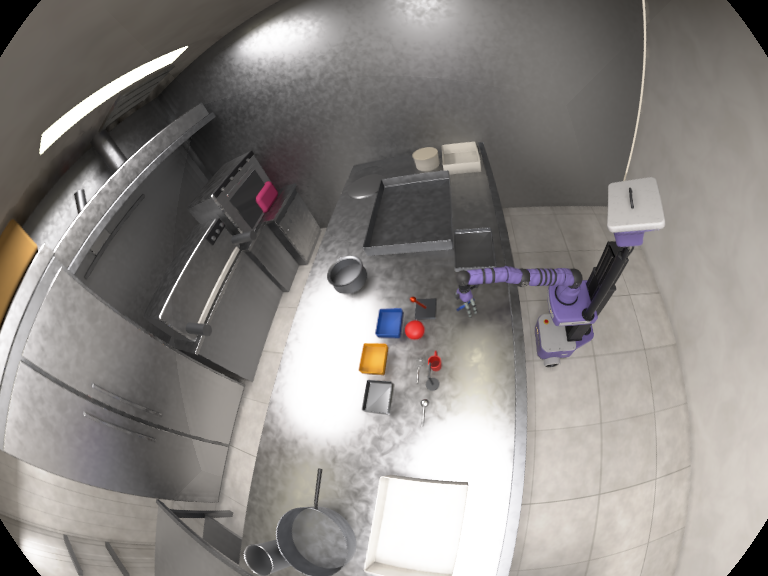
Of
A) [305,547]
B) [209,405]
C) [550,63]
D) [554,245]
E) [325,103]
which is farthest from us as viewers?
[554,245]

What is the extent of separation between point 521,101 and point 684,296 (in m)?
2.43

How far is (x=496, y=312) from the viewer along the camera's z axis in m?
1.40

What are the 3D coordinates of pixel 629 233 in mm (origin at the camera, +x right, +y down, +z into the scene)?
(928, -206, 707)

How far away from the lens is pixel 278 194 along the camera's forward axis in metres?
3.15

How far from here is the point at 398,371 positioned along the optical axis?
4.542ft

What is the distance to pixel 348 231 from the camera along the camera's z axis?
2172 millimetres

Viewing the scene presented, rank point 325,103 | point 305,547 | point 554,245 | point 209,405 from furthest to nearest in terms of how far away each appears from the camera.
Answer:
point 554,245, point 325,103, point 209,405, point 305,547

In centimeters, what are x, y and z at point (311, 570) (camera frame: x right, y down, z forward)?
(-35.8, 139.6, 77.1)

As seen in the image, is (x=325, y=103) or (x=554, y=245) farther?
(x=554, y=245)

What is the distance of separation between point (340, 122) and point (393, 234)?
1.52m

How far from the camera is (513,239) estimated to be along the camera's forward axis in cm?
275.9

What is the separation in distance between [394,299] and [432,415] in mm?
735

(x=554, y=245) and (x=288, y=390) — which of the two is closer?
(x=288, y=390)

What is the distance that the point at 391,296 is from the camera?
5.496ft

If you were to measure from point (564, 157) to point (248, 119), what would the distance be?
360.5 cm

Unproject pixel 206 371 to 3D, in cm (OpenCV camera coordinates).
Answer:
(-174.4, 82.0, 216.9)

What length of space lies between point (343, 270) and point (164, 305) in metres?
1.63

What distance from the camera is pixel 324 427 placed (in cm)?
130.9

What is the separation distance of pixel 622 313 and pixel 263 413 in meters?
3.77

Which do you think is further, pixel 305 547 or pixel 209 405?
pixel 209 405

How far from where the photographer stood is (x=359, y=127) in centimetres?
249.2

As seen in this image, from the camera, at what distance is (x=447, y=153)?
2.46 metres
